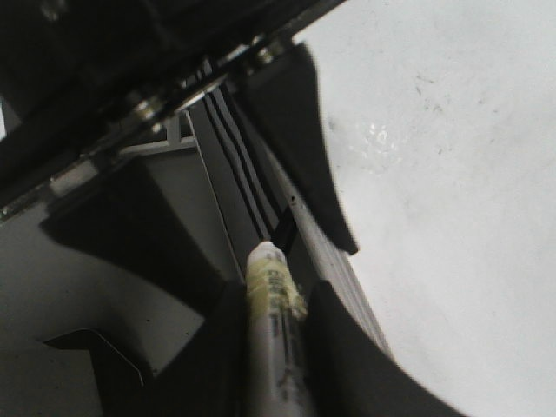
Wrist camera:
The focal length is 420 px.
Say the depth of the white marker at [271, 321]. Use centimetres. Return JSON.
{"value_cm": 9.0}
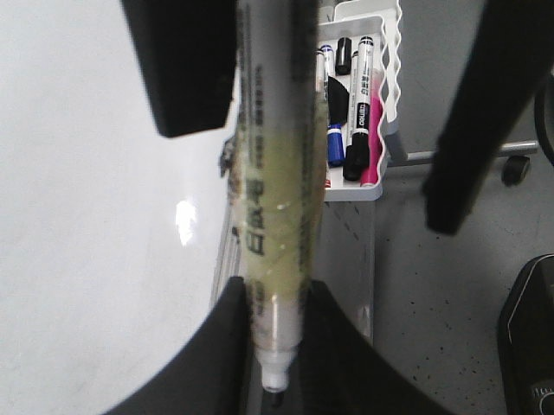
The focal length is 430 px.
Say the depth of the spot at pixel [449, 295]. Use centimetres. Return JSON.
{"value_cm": 94.3}
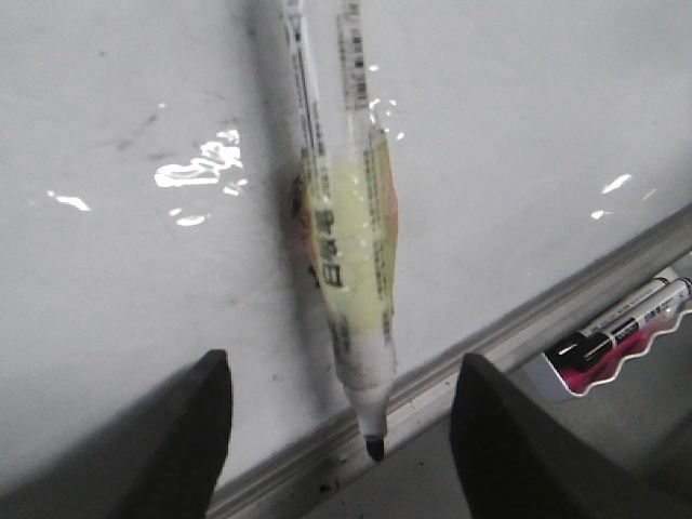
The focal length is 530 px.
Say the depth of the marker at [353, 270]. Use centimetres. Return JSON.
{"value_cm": 12.2}
